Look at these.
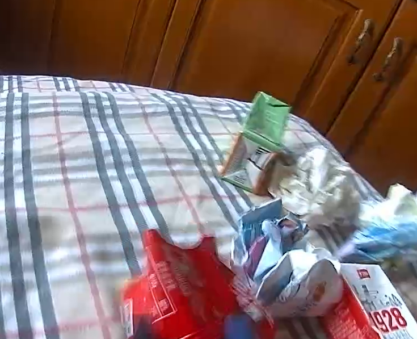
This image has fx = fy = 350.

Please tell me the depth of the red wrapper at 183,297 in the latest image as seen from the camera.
about 10.7 cm
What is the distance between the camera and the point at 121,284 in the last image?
about 16.8 cm
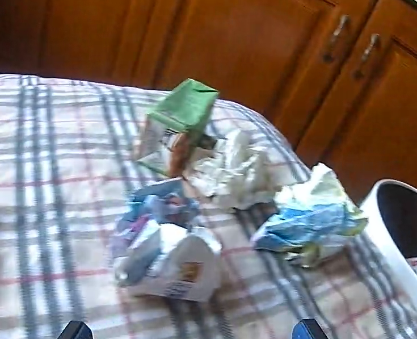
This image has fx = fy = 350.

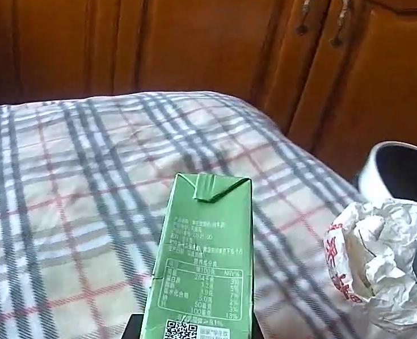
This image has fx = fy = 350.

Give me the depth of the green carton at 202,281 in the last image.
about 10.3 cm
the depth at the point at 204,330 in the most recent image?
about 9.0 cm
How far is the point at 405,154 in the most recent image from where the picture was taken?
about 35.8 cm
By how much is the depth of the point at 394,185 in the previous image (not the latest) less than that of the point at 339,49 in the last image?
25.8 cm
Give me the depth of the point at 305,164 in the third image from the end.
about 26.8 cm
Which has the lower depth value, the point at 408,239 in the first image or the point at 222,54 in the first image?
the point at 408,239 in the first image
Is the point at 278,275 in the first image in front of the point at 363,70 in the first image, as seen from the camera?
yes
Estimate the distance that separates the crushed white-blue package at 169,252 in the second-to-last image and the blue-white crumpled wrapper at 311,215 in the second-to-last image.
about 10.0 cm
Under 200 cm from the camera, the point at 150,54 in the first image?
yes
